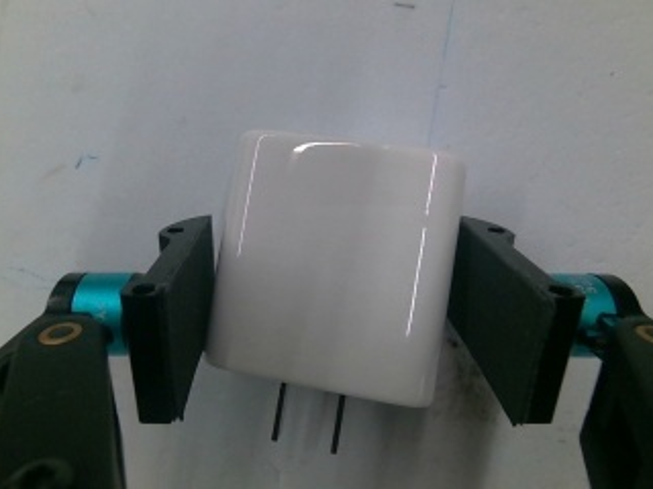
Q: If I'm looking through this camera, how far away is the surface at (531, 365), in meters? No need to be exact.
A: around 0.07 m
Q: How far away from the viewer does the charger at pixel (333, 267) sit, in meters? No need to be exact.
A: around 0.08 m
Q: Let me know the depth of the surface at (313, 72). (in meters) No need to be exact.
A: around 0.12 m
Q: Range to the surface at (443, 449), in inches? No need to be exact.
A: around 4 in
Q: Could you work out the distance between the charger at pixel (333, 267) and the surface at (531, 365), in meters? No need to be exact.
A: around 0.04 m
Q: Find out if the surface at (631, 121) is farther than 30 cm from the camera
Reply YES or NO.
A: NO
